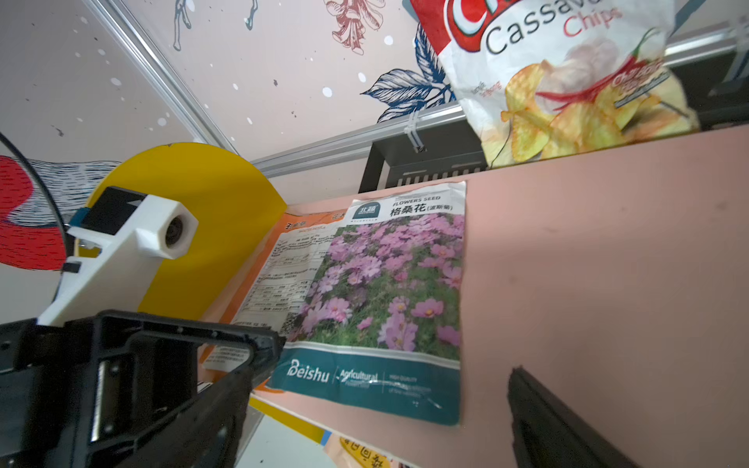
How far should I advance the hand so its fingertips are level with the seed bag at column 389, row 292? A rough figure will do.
3 in
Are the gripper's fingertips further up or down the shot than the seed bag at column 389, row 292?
down
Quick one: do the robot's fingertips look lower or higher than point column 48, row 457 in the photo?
higher
